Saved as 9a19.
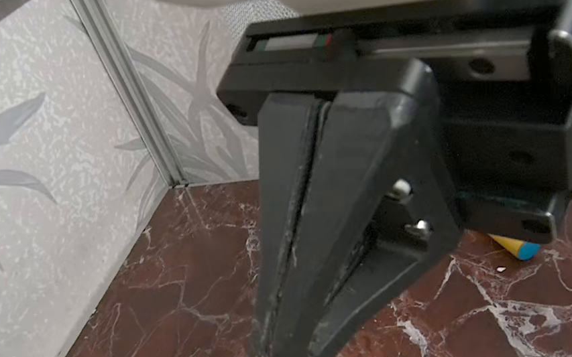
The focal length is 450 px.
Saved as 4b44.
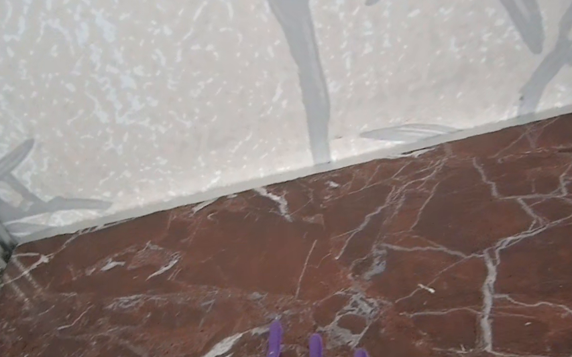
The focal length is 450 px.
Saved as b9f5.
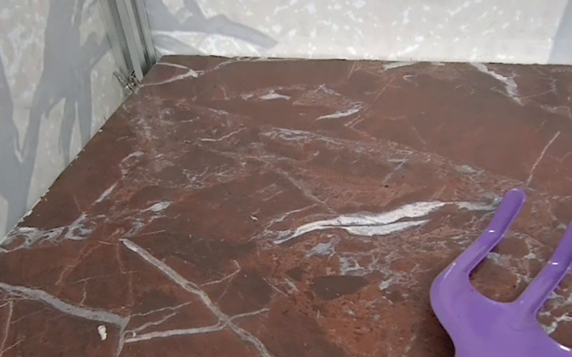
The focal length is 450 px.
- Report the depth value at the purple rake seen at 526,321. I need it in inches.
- 8.0 inches
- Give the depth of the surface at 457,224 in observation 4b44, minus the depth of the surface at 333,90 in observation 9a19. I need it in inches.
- 9.9 inches
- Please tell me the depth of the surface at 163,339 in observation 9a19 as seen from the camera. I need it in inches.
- 21.3 inches
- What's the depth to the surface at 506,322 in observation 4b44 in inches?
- 11.9 inches
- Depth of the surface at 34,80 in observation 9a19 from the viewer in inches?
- 25.0 inches
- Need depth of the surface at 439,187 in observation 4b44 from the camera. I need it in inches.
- 16.3 inches
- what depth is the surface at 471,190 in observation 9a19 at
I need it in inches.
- 5.7 inches
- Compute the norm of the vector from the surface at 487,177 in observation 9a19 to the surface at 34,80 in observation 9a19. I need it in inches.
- 26.1 inches
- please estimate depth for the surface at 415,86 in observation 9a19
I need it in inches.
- 4.6 inches
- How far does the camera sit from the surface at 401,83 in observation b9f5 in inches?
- 15.0 inches
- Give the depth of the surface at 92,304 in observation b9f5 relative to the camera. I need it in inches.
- 8.9 inches
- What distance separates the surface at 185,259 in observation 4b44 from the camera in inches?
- 15.9 inches
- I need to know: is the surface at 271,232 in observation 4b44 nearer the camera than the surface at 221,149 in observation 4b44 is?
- yes
